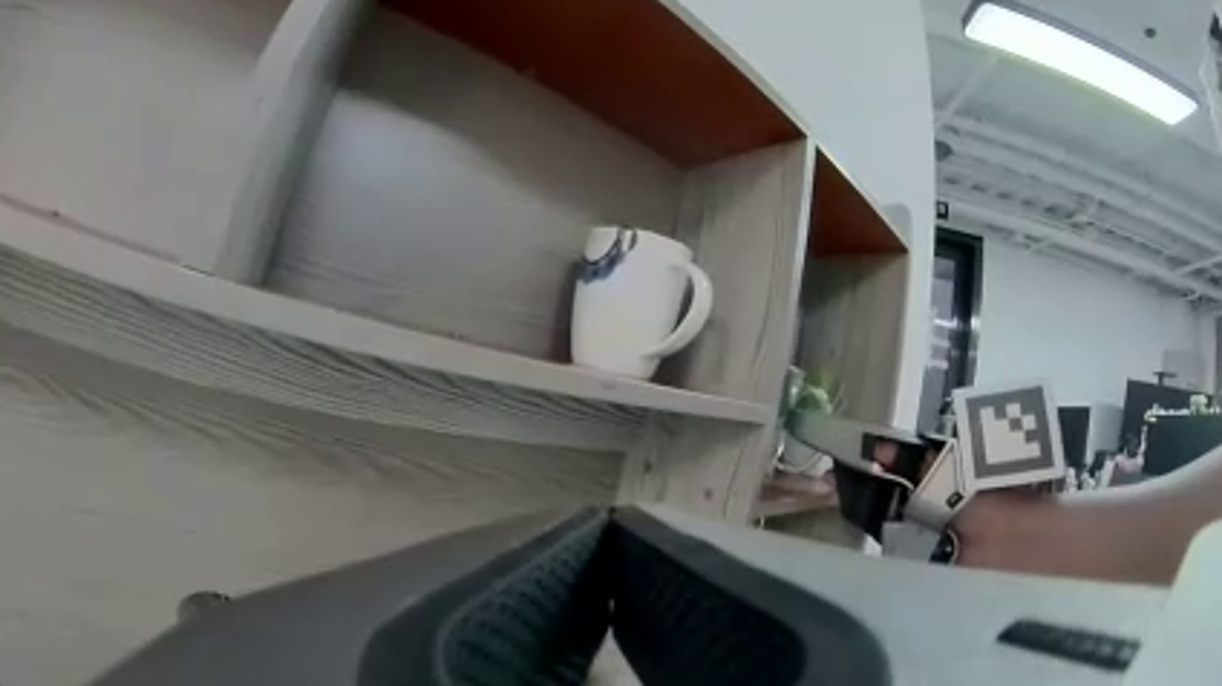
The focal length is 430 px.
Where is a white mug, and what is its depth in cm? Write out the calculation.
Pixel: (632, 278)
Edge pixels: (575, 289), (706, 321)
Size in the image = sqrt((706 - 575)**2 + (321 - 289)**2) = 135 px
Actual size ~ 8.8 cm
Distance = focal length * actual size / size in the image = 430 * 8.8 / 135 = 28.0 cm
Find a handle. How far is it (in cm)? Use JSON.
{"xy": [690, 330], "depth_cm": 26.5}
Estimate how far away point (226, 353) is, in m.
0.191
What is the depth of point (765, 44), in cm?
68.9
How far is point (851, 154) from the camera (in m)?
0.622
